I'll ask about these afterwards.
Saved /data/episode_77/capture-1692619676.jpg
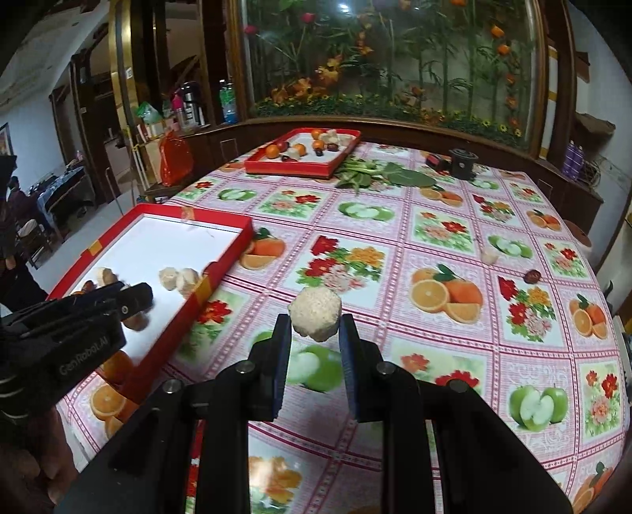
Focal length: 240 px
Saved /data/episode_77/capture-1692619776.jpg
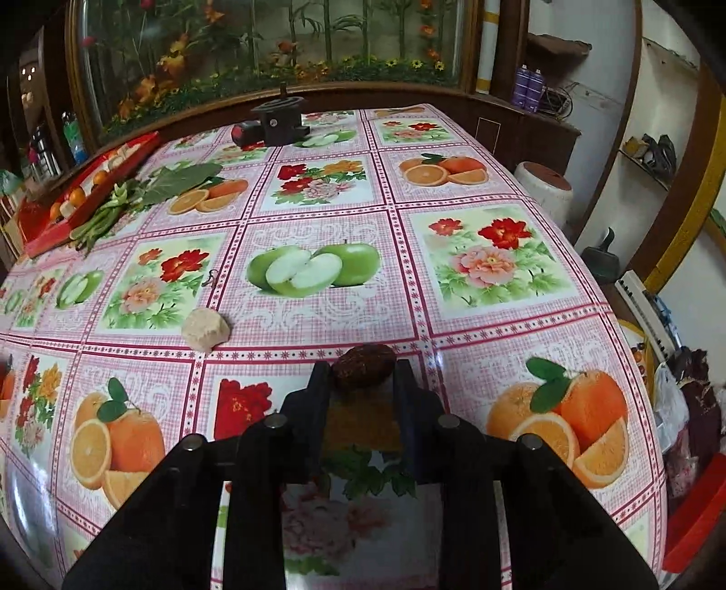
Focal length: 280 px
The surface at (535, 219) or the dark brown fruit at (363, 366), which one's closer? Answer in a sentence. The dark brown fruit at (363, 366) is nearer.
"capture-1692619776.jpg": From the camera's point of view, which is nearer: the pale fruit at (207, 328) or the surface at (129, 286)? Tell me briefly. The pale fruit at (207, 328).
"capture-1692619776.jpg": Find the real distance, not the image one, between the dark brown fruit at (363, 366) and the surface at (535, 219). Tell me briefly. Looks like 16.9 cm.
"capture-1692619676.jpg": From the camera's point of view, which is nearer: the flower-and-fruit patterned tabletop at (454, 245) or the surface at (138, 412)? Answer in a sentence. The nearer one is the surface at (138, 412).
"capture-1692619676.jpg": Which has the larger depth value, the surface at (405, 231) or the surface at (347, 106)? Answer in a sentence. My answer is the surface at (347, 106).
